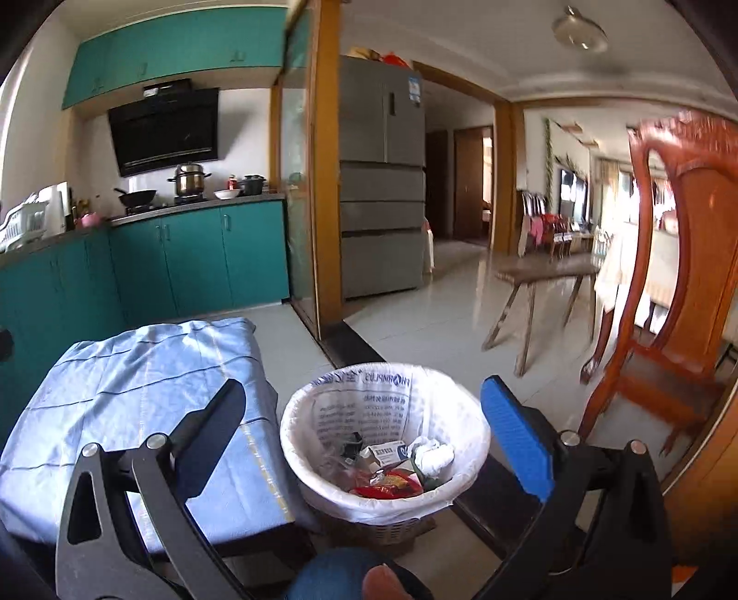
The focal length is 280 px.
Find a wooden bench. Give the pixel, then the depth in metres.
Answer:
(547, 272), 1.192 metres

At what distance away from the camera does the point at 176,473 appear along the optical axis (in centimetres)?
5.7

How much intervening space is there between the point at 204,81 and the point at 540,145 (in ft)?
15.450

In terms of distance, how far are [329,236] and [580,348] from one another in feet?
5.393

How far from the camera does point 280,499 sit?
227 mm

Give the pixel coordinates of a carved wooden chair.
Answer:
[669,323]

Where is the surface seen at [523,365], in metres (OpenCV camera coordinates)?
(0.744, 0.309, 1.167)

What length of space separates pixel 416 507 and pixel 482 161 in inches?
212.24

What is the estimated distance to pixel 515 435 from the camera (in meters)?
0.083

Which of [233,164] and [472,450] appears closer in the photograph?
[472,450]

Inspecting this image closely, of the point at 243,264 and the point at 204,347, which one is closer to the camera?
the point at 204,347

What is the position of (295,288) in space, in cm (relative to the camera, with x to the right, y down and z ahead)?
(-47.5, -8.1, 190.8)

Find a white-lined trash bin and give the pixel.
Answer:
(385, 438)

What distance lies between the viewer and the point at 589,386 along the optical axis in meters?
1.031

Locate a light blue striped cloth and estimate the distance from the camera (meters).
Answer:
(138, 406), 0.317 meters

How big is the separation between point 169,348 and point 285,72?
201.5 cm

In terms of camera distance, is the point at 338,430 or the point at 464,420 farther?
the point at 338,430

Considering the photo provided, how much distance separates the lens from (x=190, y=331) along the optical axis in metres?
0.553

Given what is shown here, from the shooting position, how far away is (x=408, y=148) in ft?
6.183

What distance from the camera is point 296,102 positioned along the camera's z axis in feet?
4.571

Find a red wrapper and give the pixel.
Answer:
(392, 487)

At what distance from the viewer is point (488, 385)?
0.108m
